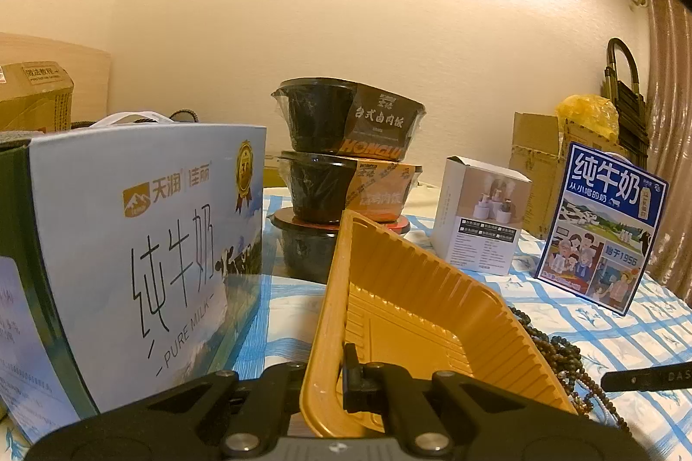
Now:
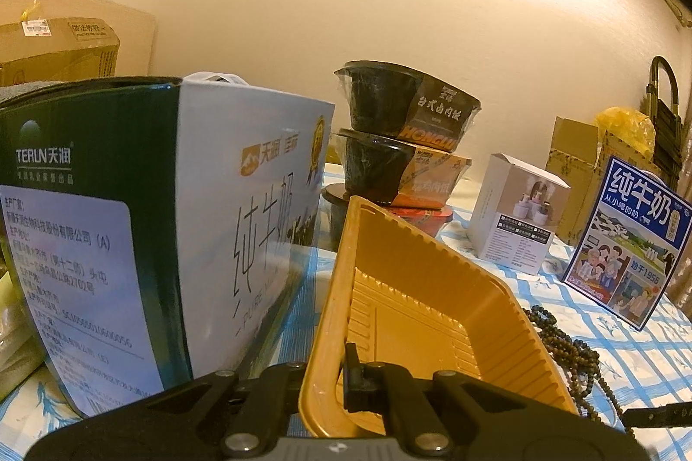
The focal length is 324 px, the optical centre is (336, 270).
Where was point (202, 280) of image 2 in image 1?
[94, 325]
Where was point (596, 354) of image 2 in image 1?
[576, 349]
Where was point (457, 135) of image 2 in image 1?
[402, 142]
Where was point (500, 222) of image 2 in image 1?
[462, 226]
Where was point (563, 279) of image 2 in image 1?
[536, 276]
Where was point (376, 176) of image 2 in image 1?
[320, 195]
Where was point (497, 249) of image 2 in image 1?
[461, 254]
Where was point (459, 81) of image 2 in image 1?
[413, 89]
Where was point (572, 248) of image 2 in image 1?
[544, 242]
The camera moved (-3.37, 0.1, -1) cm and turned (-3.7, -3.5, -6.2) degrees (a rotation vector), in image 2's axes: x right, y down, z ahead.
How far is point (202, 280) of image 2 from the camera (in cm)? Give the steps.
Same point in image 1: (94, 325)
Lens distortion: too large to triangulate
Depth by eye: about 10.4 cm
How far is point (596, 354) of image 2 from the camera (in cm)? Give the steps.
Same point in image 1: (576, 349)
Lens distortion: too large to triangulate
Depth by eye: about 30.6 cm
